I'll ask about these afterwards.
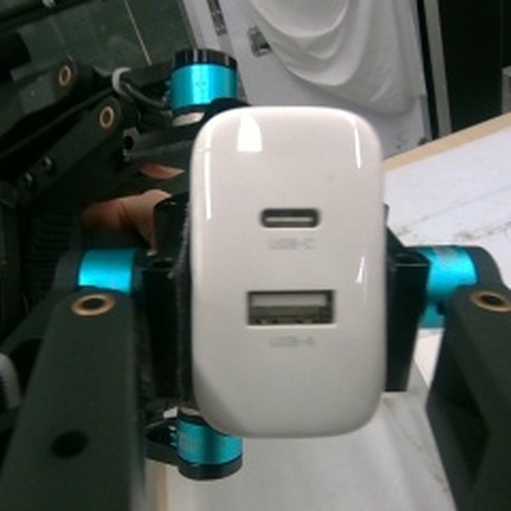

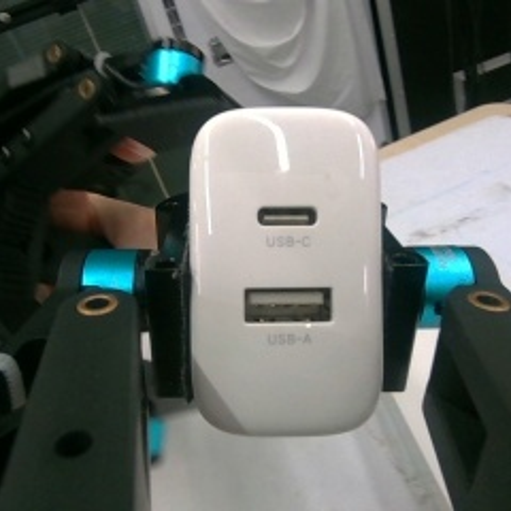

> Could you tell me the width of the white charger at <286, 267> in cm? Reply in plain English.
Around 4 cm, I'd say.
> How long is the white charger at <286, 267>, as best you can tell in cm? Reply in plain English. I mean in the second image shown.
It's 6 cm long.
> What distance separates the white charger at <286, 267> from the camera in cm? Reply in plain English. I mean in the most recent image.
9 cm from the camera.
